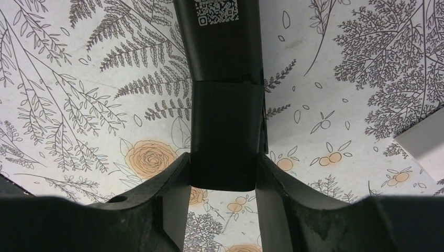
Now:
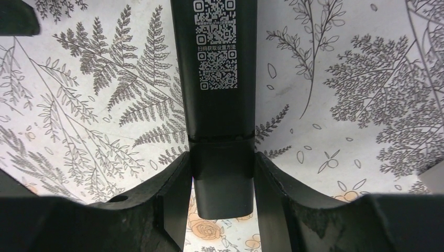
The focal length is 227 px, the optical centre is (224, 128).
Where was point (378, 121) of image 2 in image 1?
[373, 83]
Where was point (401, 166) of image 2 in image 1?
[382, 128]
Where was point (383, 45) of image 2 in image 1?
[395, 5]
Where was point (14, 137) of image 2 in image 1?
out of view
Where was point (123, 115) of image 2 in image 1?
[106, 57]
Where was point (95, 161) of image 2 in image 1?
[63, 114]
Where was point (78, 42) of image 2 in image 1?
out of view
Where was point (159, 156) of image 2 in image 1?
[147, 110]
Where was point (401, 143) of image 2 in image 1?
[387, 106]
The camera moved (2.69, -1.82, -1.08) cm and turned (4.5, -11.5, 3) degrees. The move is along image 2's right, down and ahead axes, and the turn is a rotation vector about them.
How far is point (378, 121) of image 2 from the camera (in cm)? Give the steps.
Match in image 1: (373, 83)
Lens distortion: small
Corrected for the turn = (373, 83) rotated by (-4.5, 11.5, -3) degrees = (443, 85)
Shift in x = 443 − 378 = 65 px
Pixels from centre = 443 − 224 = 219 px
Depth = (focal length × move right − pixels from centre × move ahead) ÷ shift = (227 × 2.69 − 219 × (-1.08)) ÷ 65 = (610.63 − (-236.52)) ÷ 65 = 847.15 ÷ 65 = 13.0 cm
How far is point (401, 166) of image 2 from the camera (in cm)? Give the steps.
Match in image 1: (382, 128)
Lens distortion: small
Corrected for the turn = (382, 128) rotated by (-4.5, 11.5, -3) degrees = (462, 136)
Shift in x = 462 − 401 = 61 px
Pixels from centre = 462 − 224 = 238 px
Depth = (focal length × move right − pixels from centre × move ahead) ÷ shift = (227 × 2.69 − 238 × (-1.08)) ÷ 61 = (610.63 − (-257.04)) ÷ 61 = 867.67 ÷ 61 = 14.2 cm
